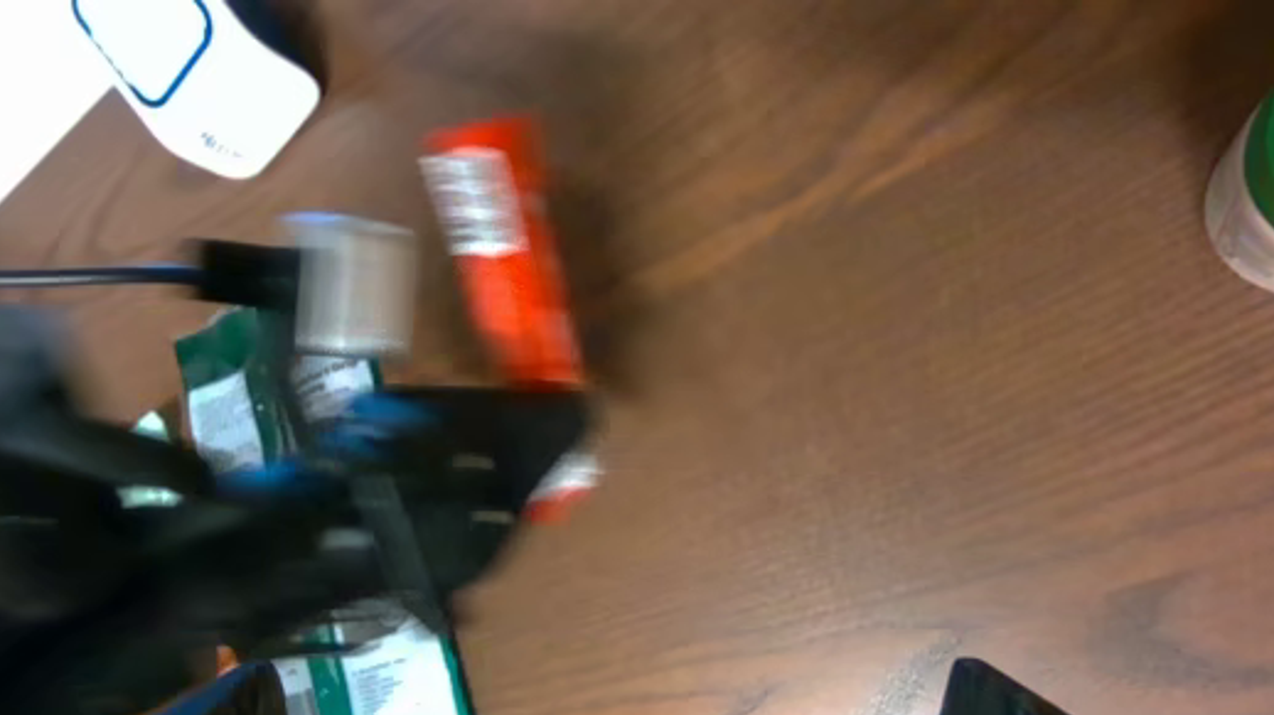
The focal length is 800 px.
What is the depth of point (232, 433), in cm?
47.4
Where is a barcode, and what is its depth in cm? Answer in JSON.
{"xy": [466, 173], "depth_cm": 27.1}
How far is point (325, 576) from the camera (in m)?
0.236
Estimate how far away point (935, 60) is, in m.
0.318
